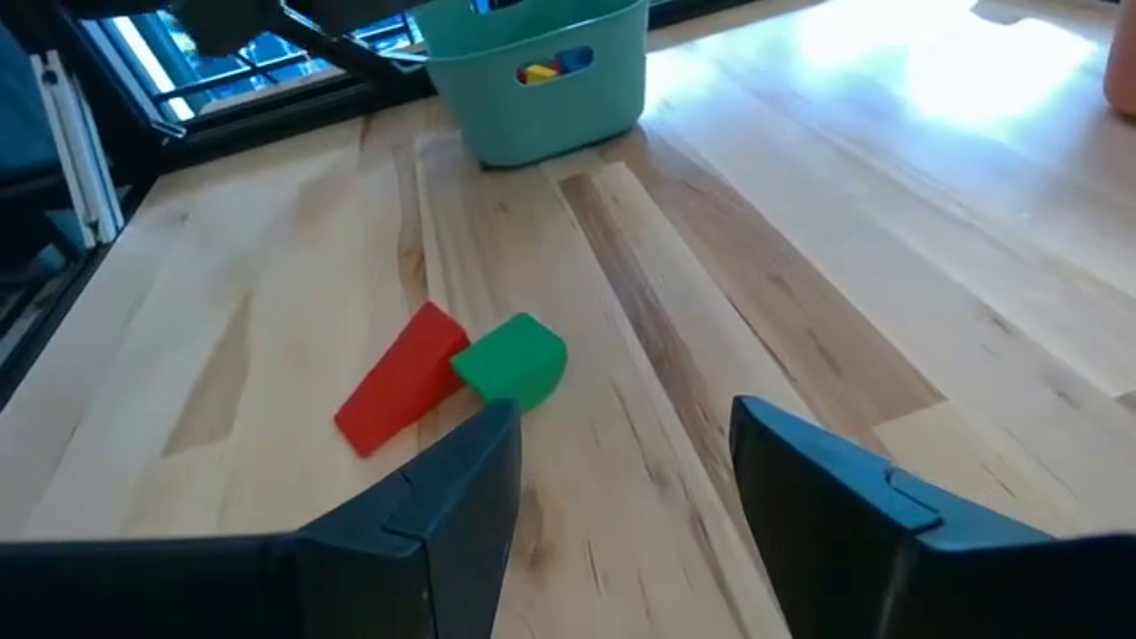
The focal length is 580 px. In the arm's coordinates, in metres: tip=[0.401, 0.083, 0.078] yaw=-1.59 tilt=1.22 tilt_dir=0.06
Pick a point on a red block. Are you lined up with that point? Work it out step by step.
Red block: pixel (412, 380)
Going straight down, the gripper lands at: (680, 614)
Error right in the image: about -0.095 m
Error up in the image: about 0.091 m
Image right, in the arm's axes = (cos(yaw), sin(yaw)) = (cos(-1.59), sin(-1.59)) = (-0.019, -1.000)
Image up, in the arm's axes = (-sin(yaw), cos(yaw)) = (1.000, -0.019)
Move = error right * image right + error up * image up = -0.095 * (-0.019, -1.000) + 0.091 * (1.000, -0.019) = (0.093, 0.093) m
Goal = tip + move = (0.401, 0.083) + (0.093, 0.093) = (0.494, 0.176) m
Length of the move = sqrt(0.093^2 + 0.093^2) = 0.132 m
Lined up (within 0.02 m)? 0.132 >= 0.02, so no
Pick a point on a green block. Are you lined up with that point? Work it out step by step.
Green block: pixel (510, 364)
Going straight down, the gripper lands at: (680, 614)
Error right in the image: about -0.052 m
Error up in the image: about 0.088 m
Image right, in the arm's axes = (cos(yaw), sin(yaw)) = (cos(-1.59), sin(-1.59)) = (-0.019, -1.000)
Image up, in the arm's axes = (-sin(yaw), cos(yaw)) = (1.000, -0.019)
Move = error right * image right + error up * image up = -0.052 * (-0.019, -1.000) + 0.088 * (1.000, -0.019) = (0.089, 0.050) m
Goal = tip + move = (0.401, 0.083) + (0.089, 0.050) = (0.490, 0.133) m
Length of the move = sqrt(0.089^2 + 0.050^2) = 0.102 m
Lined up (within 0.02 m)? 0.102 >= 0.02, so no
